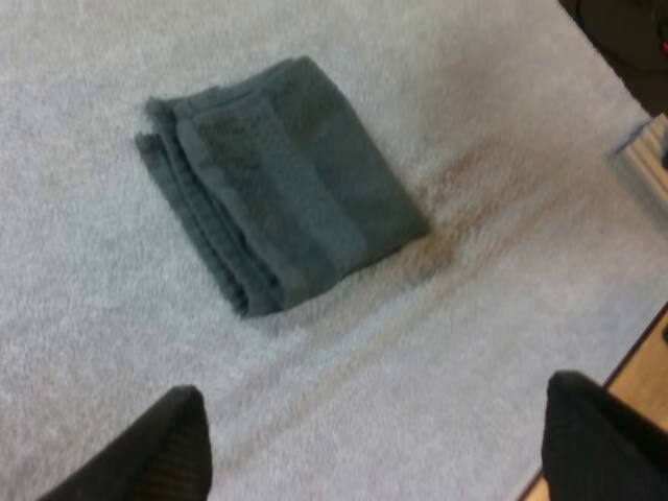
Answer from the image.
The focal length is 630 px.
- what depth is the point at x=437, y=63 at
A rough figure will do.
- 52 centimeters
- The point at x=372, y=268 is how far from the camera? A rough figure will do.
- 43 centimeters
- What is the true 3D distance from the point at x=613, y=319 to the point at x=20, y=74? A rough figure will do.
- 45 centimeters
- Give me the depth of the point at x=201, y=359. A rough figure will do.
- 37 centimeters
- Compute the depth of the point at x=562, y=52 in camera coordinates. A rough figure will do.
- 59 centimeters
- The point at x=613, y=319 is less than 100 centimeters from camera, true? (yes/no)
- yes
